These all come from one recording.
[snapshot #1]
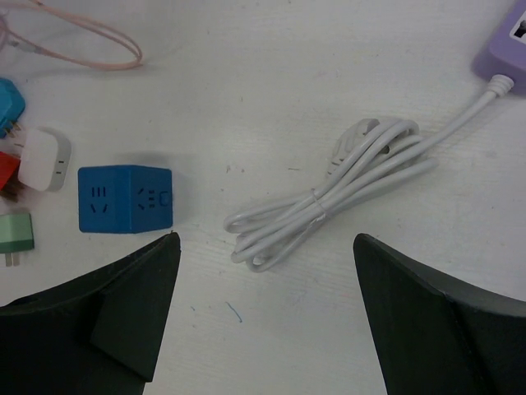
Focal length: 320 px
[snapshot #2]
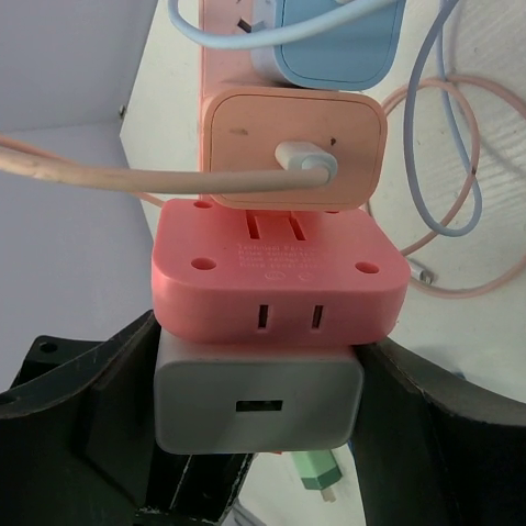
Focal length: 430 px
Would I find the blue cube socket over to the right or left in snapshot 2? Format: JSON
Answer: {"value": "right"}
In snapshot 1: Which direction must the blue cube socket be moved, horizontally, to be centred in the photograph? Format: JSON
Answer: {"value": "right"}
